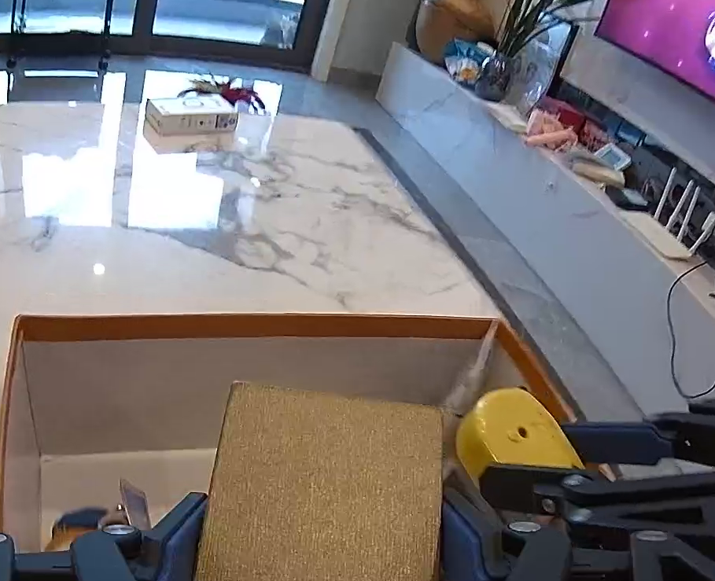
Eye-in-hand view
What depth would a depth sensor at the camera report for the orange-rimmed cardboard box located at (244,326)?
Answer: ~31.2 cm.
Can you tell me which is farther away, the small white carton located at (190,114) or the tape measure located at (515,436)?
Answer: The small white carton.
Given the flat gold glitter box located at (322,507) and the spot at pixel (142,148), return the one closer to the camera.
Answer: The flat gold glitter box located at (322,507).
